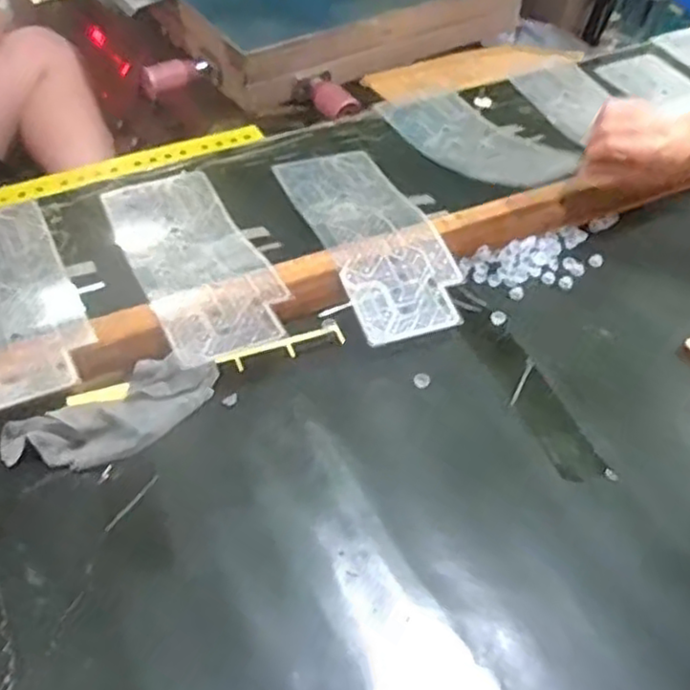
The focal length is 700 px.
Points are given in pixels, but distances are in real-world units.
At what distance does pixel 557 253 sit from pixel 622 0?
0.756 metres

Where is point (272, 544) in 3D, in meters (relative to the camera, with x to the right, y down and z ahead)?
(-0.055, 0.151, 0.535)

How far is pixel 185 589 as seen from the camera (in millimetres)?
509

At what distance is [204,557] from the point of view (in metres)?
0.524

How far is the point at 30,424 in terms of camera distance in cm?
55.8

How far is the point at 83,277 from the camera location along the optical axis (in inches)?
26.69

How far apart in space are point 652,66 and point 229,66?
59.9cm

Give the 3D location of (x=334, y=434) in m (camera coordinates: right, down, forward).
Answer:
(-0.009, 0.075, 0.594)

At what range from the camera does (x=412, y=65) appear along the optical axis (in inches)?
40.55

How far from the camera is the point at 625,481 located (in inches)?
22.85

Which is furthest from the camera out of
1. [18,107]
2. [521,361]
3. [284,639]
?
[18,107]

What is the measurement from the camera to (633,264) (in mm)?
744

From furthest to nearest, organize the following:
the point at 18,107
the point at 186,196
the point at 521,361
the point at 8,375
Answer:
the point at 18,107 > the point at 186,196 > the point at 521,361 > the point at 8,375

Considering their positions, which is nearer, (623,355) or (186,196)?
(623,355)

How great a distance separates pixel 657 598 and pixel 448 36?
832 mm

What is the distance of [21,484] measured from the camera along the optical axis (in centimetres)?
54.7

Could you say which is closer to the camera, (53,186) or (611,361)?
(611,361)

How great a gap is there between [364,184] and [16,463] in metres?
0.456

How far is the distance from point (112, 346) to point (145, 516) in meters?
0.144

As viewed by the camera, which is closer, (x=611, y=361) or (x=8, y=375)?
(x=8, y=375)

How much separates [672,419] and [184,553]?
1.407ft

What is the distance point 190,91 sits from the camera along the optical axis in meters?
1.115

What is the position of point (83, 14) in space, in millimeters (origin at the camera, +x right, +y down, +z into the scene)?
(-497, -628, 1338)
